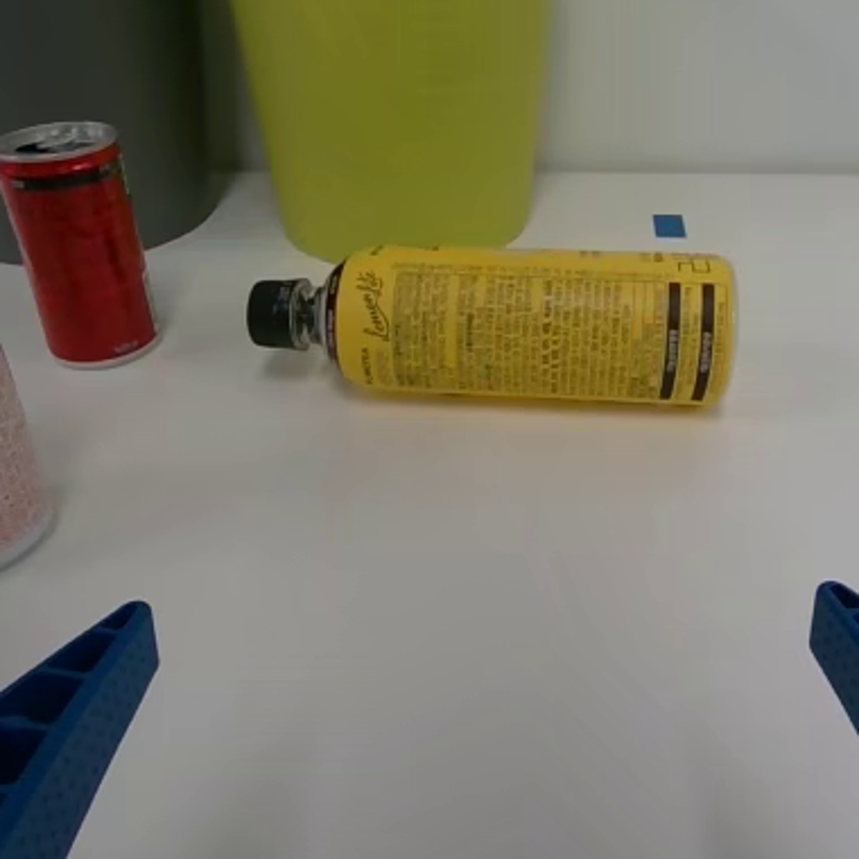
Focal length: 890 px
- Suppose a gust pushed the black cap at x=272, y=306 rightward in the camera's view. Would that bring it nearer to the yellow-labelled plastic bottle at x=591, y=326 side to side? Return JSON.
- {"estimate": "yes"}
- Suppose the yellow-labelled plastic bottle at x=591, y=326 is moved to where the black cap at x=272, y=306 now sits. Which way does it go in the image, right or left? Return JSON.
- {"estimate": "left"}
